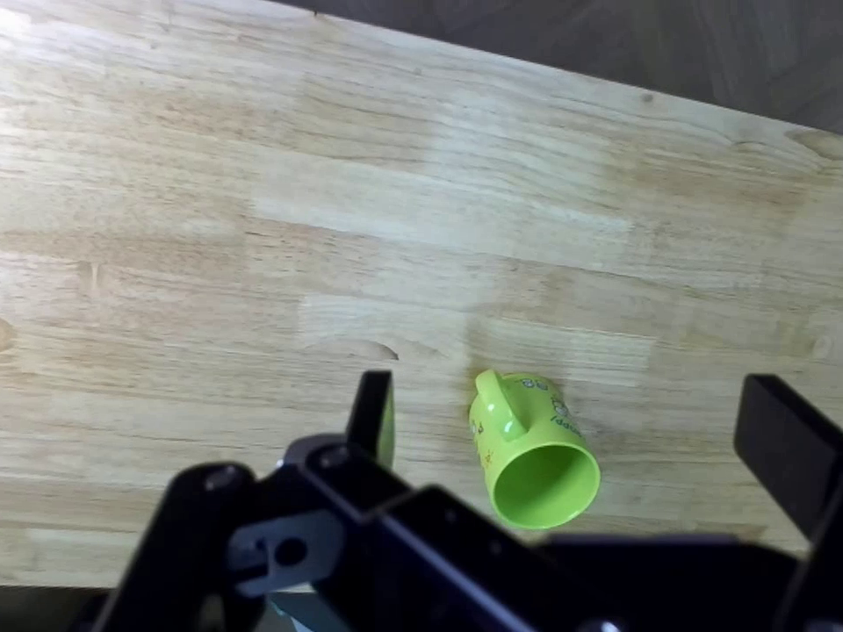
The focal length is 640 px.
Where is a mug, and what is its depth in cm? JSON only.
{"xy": [529, 420], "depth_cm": 48.5}
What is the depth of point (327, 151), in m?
0.436
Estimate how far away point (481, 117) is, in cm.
44.2
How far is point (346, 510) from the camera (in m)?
0.101
